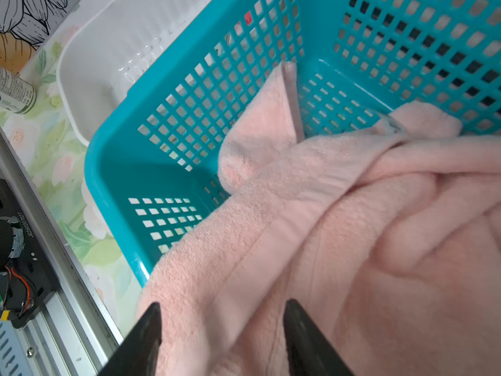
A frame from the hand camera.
To move the basket at pixel <443, 34> toward the frame edge it is already nearest, should the wrist yaw left or right? Left.
Splitting the image down the middle, would the left piece hold more or less of the basket at pixel <443, 34> than the right piece? Less.
